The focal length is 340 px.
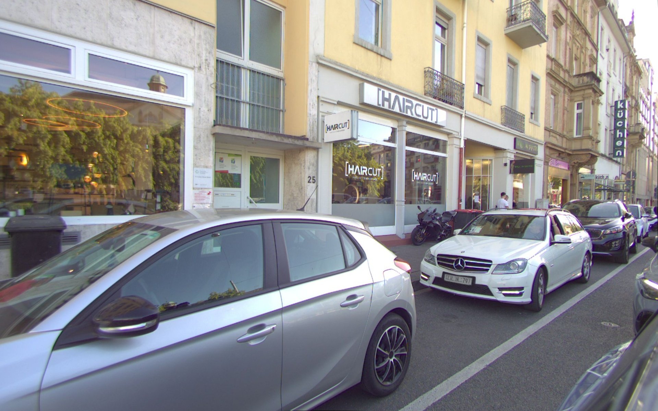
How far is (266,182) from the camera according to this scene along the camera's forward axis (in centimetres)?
895

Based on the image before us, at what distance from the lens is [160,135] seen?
305 inches

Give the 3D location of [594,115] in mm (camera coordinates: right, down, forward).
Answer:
(16977, -5207, 21434)

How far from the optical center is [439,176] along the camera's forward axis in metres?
12.1

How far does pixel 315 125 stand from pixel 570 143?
67.4ft

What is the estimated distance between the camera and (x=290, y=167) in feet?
26.8

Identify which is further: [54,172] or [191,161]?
[54,172]

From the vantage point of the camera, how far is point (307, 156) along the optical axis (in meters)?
7.72

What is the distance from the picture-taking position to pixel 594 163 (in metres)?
25.1

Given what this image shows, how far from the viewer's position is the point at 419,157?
14922 millimetres

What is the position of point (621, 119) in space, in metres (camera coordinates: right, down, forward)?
(25.21, -6.69, 28.88)

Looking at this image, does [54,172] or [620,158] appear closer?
[54,172]

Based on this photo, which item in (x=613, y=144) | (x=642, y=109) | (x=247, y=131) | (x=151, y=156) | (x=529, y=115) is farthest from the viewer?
(x=642, y=109)

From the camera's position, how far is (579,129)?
21.2 m

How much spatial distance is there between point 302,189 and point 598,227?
7.74 meters

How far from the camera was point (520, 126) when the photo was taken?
15333 millimetres

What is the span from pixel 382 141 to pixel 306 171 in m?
3.02

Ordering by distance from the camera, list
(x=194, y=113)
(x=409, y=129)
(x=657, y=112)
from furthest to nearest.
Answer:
1. (x=657, y=112)
2. (x=409, y=129)
3. (x=194, y=113)

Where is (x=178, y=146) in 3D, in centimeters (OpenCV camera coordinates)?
(-285, -104, 664)

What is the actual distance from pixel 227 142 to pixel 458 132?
27.4 ft

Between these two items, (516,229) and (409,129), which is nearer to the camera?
(516,229)

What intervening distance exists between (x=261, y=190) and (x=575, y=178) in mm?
22757

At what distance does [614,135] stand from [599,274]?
30.7 meters
